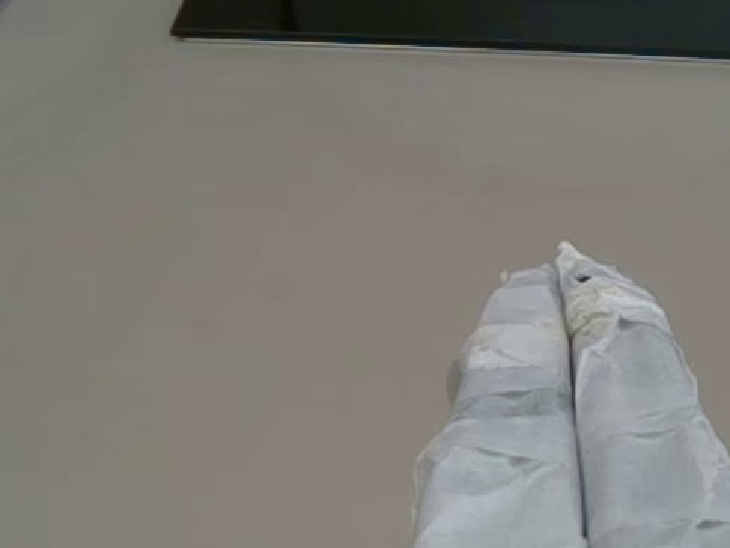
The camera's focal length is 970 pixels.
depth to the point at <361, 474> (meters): 0.258
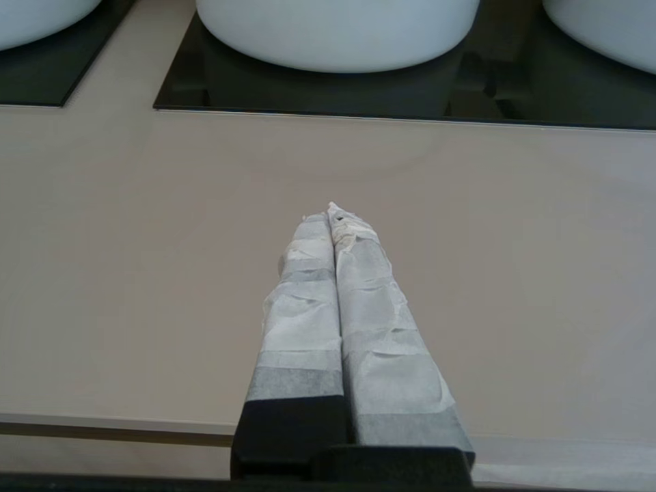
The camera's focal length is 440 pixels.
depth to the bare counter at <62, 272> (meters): 0.264
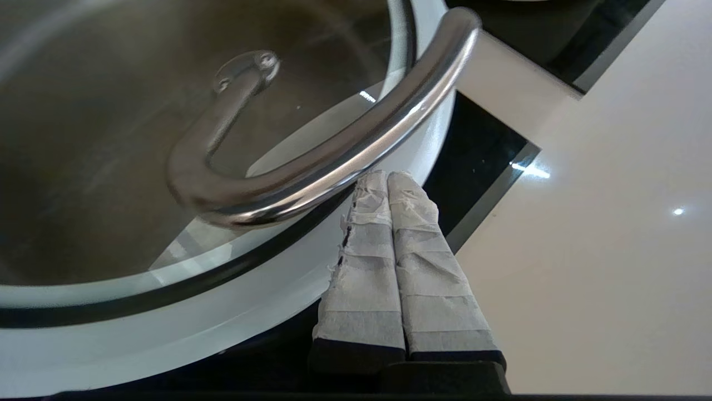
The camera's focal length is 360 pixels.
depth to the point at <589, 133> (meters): 0.337
